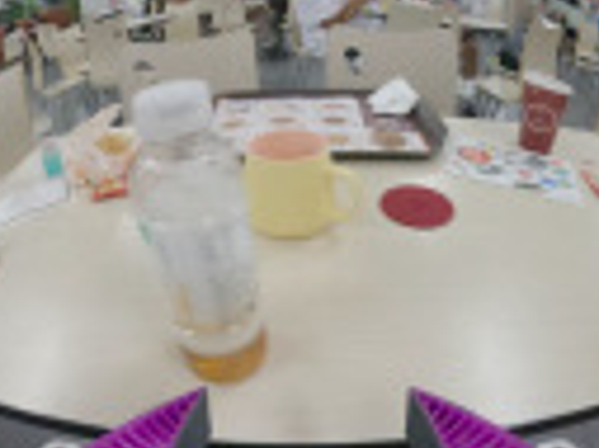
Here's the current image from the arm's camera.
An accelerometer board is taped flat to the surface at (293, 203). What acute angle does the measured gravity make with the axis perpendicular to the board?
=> 84°
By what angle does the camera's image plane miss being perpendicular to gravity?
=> 54°
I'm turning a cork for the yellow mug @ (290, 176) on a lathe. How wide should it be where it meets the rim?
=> 2.9 inches
